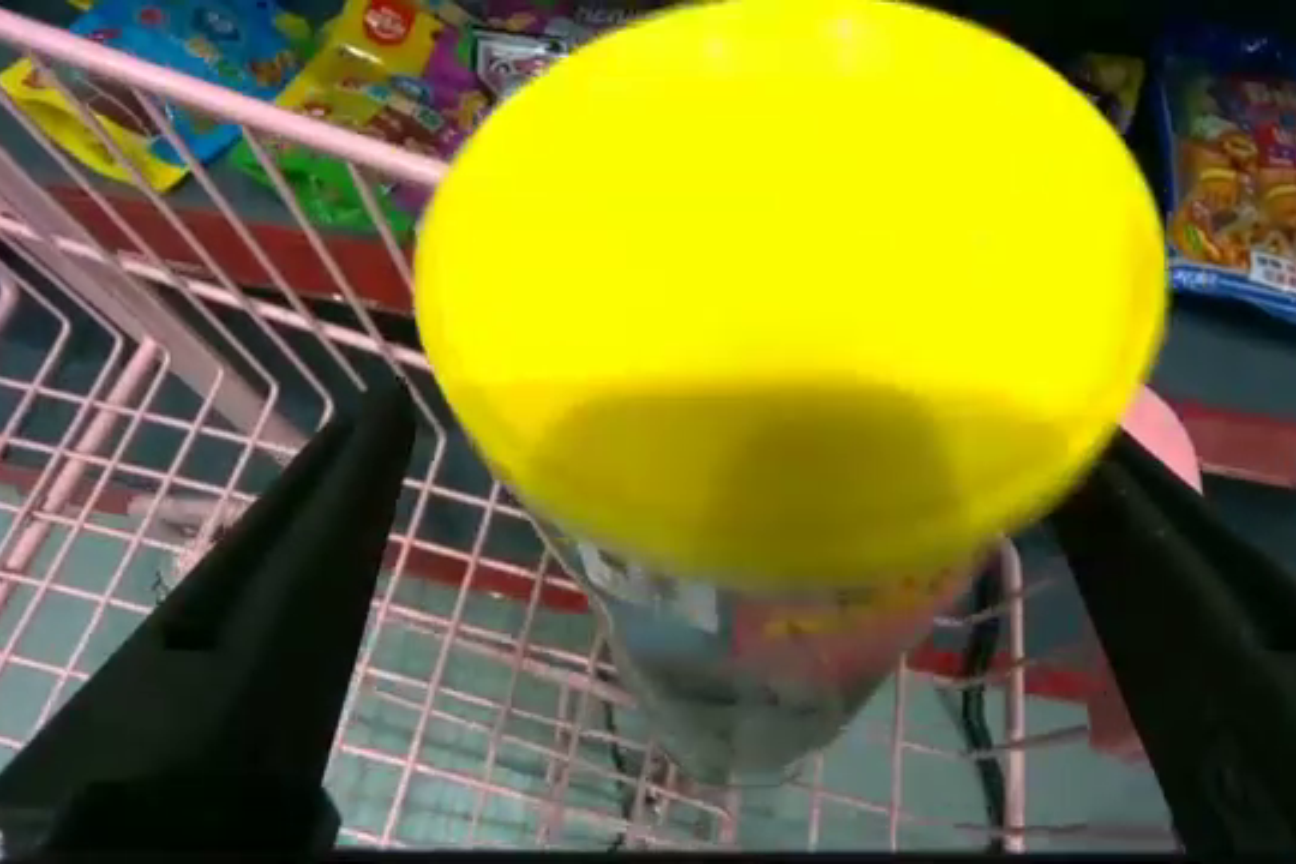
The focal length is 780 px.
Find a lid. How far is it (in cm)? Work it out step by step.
Location: (786, 286)
Opposite edges: (414, 296), (1165, 296)
Apparent size = 1165 - 414 = 751 px
Actual size ~ 6.5 cm
Depth = focal length * actual size / apparent size = 780 * 6.5 / 751 = 6.8 cm
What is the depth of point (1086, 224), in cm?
6.7
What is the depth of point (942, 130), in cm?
7.1
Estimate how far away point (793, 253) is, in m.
0.066
